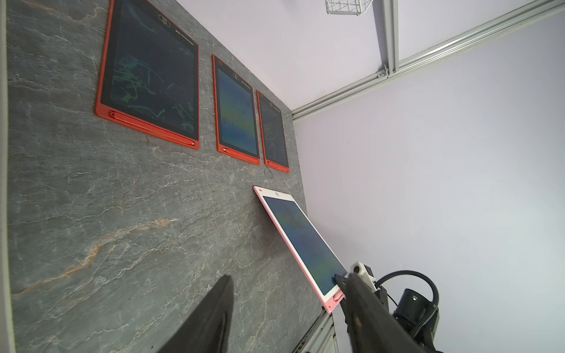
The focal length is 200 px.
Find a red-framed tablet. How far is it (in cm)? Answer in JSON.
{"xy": [148, 86], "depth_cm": 29.8}
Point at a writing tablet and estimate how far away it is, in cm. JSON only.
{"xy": [269, 112], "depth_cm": 63.9}
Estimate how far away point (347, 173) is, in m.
0.754
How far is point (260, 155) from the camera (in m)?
0.534
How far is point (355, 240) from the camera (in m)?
0.711
